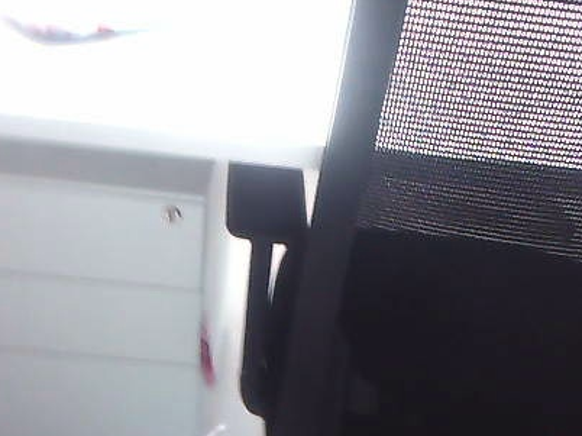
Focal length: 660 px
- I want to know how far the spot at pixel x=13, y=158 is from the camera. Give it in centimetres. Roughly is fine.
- 74 cm.
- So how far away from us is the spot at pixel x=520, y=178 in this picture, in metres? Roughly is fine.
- 0.49 m.
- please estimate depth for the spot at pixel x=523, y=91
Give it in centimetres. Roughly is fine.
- 44 cm.
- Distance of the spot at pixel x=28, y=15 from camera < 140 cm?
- Yep.
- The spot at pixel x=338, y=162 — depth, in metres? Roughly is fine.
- 0.49 m.
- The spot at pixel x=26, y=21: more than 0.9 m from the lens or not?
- Nope.
